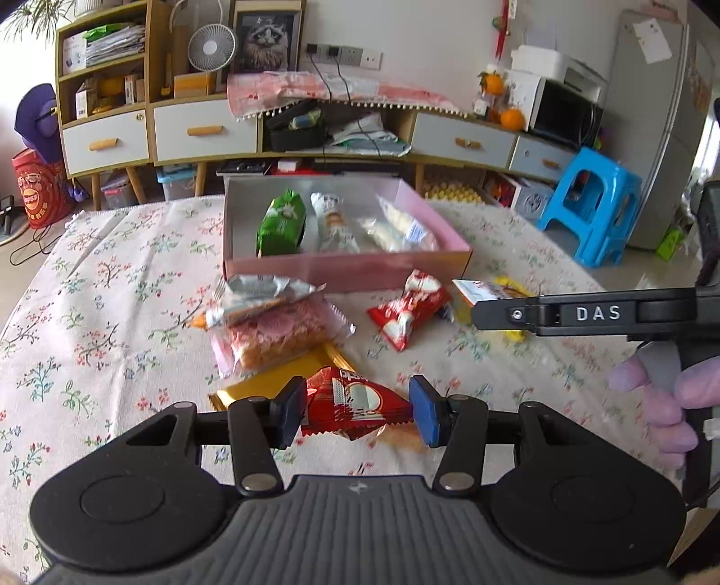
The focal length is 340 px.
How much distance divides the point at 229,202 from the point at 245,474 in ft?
1.270

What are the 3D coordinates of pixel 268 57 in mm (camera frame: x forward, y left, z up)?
(972, 330, 936)

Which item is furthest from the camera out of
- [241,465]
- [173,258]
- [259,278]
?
[173,258]

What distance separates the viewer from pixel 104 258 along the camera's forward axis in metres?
0.311

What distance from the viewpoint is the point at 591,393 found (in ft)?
0.854

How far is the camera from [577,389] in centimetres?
26.3

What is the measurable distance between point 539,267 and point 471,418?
422 mm

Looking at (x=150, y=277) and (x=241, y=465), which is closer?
(x=241, y=465)

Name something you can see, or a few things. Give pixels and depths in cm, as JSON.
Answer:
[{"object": "red packet", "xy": [355, 405], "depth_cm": 13.2}]

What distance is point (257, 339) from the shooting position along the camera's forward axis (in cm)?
22.8

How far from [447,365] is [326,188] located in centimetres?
29.6

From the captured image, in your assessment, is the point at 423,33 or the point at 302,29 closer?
the point at 302,29

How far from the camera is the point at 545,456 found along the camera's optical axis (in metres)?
0.062

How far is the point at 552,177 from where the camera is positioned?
1303 mm

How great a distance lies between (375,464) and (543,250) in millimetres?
438

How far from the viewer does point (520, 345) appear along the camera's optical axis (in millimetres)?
302

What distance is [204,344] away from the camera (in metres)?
0.250

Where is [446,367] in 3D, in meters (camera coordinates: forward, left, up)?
(0.269, -0.075, -0.051)
